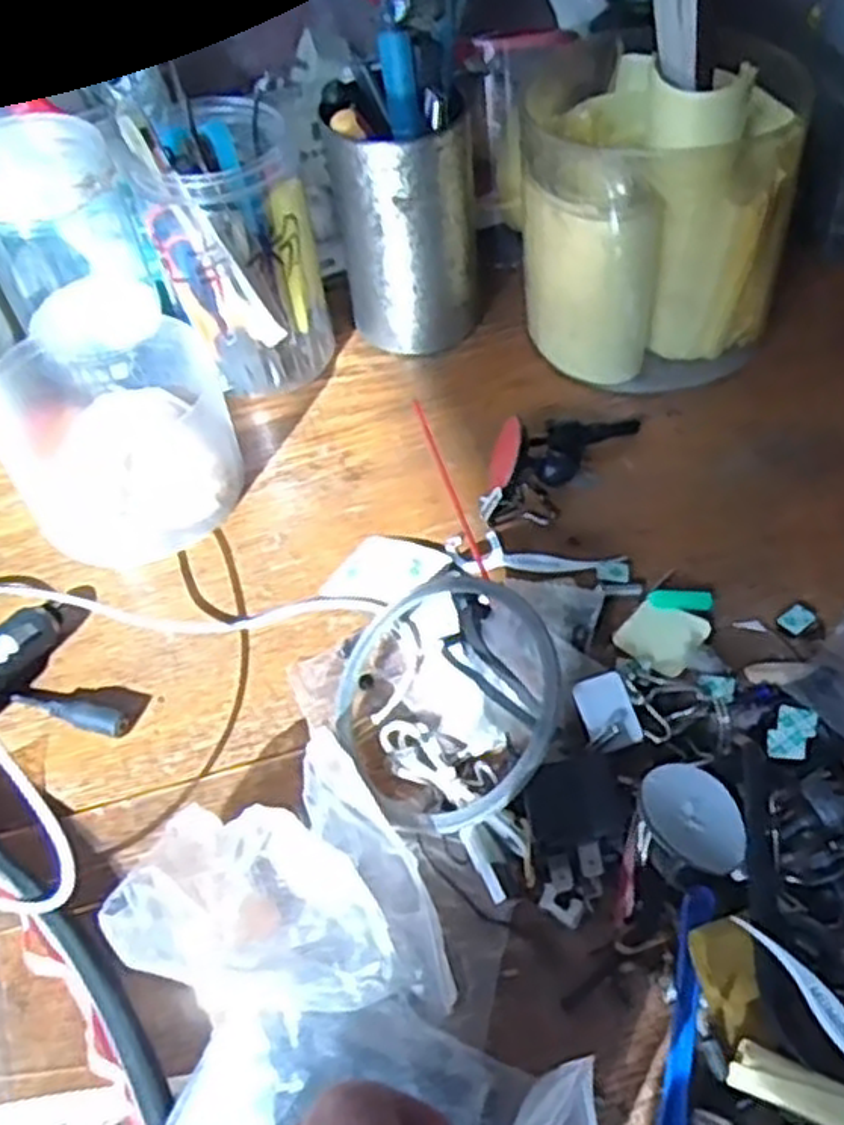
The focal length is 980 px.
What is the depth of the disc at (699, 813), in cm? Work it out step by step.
Edges: (693, 764), (693, 868)
True span ~ 3.2 cm
Span in the image = 868 - 764 = 104 px
Depth = focal length * true span / span in the image = 980 * 3.2 / 104 = 30.2 cm
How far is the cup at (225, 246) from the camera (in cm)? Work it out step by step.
Edges: (196, 100), (270, 395)
True span ~ 14.5 cm
Span in the image = sqrt((270 - 196)**2 + (395 - 100)**2) = 304 px
Depth = focal length * true span / span in the image = 980 * 14.5 / 304 = 46.7 cm
